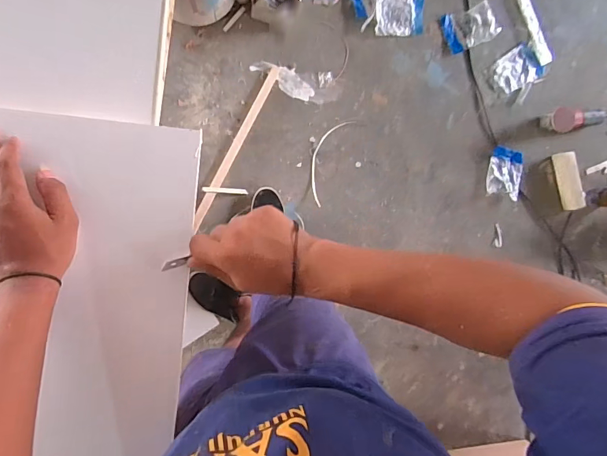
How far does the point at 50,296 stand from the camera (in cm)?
35.0

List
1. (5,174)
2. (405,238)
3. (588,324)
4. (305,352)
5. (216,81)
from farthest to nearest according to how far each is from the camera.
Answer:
(405,238) → (216,81) → (305,352) → (5,174) → (588,324)

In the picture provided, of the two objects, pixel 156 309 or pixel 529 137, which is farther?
pixel 529 137

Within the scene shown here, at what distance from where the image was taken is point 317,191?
1.33 m

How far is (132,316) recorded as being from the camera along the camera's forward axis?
407 millimetres

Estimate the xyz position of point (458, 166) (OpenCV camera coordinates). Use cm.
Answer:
(52.9, -21.6, 141.4)

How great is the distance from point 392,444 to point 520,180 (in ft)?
4.34

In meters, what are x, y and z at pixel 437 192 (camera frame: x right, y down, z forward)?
(0.459, -0.126, 1.415)

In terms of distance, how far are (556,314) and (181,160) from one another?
1.154 ft

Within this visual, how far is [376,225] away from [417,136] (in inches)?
13.30

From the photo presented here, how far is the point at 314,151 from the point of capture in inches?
52.01

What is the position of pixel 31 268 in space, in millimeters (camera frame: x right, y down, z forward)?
(-245, 36, 345)

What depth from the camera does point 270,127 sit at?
1.29 meters

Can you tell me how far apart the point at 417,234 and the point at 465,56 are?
0.64 m

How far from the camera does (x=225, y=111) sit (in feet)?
4.11

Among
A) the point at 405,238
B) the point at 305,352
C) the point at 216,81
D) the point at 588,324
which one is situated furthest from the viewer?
the point at 405,238

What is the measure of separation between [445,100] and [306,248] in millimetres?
1208

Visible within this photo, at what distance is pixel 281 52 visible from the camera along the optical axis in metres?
1.28

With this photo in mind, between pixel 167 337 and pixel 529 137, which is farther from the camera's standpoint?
pixel 529 137

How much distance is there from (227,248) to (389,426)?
0.23 meters

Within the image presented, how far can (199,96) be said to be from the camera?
4.025ft

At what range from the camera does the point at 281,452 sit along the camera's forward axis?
32.1cm

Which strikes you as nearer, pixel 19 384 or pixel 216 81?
pixel 19 384
